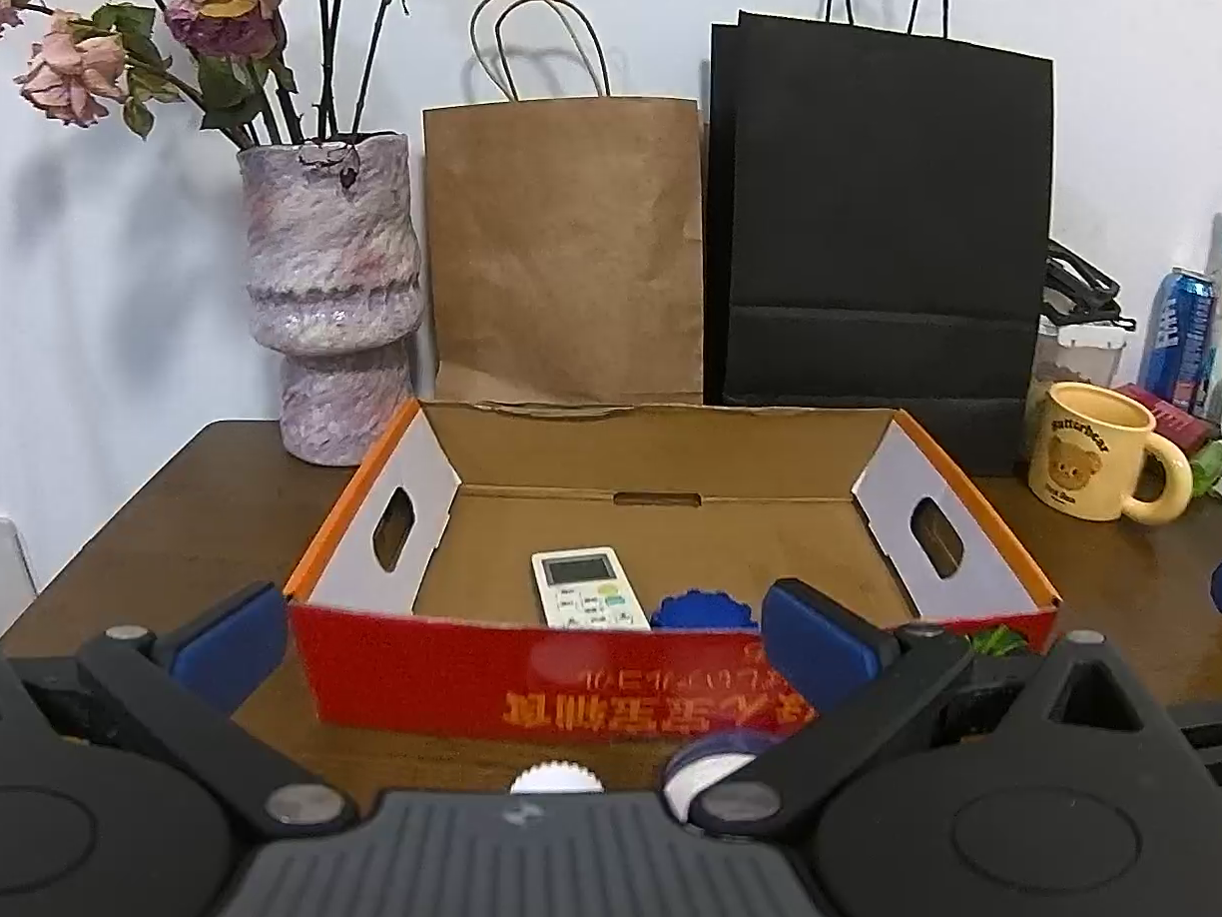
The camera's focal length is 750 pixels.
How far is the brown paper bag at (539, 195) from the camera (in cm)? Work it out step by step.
True size ~ 20.5 cm
Opposite edges: (425, 197), (700, 193)
Size in the image = sqrt((700 - 425)**2 + (197 - 193)**2) = 275 px
Distance = focal length * true size / size in the image = 750 * 20.5 / 275 = 55.9 cm
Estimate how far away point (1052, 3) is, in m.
0.468
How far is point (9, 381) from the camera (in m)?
0.681
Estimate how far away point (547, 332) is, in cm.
54.5
